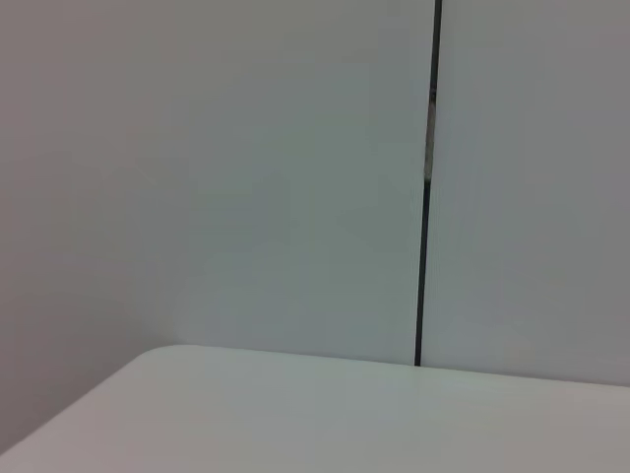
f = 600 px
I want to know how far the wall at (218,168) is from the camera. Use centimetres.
Somewhere near 39 cm.

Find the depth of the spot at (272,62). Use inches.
Around 14 in.

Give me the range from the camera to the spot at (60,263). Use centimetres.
The depth is 42 cm.

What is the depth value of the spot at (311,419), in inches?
I'd say 13 in.

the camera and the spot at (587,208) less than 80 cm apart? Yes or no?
Yes.

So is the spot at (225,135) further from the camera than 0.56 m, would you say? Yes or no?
No.

